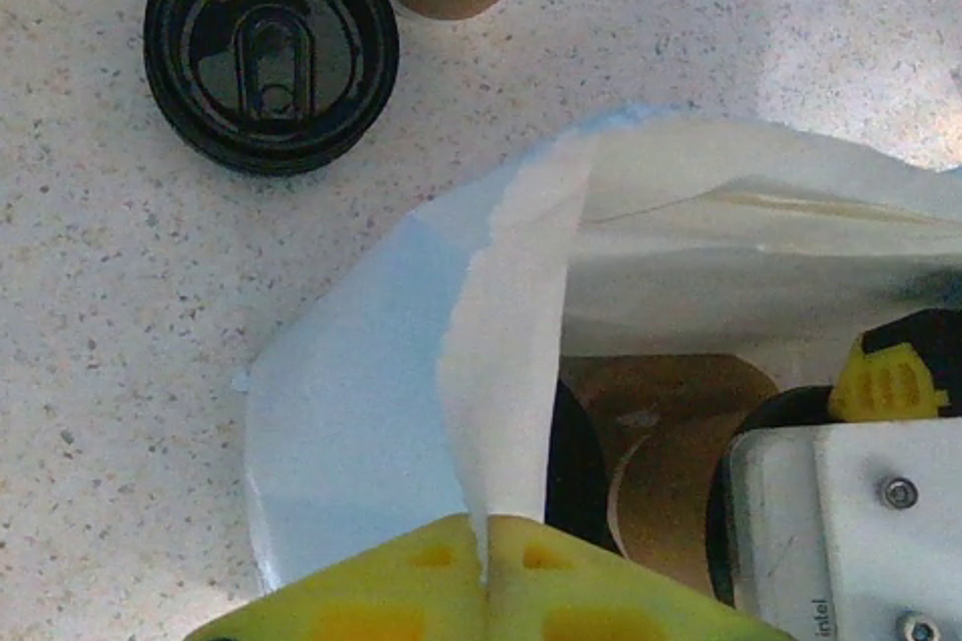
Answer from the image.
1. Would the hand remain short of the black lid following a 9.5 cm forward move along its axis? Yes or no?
yes
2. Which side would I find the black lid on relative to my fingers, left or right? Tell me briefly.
To center on the black lid, the arm must translate left.
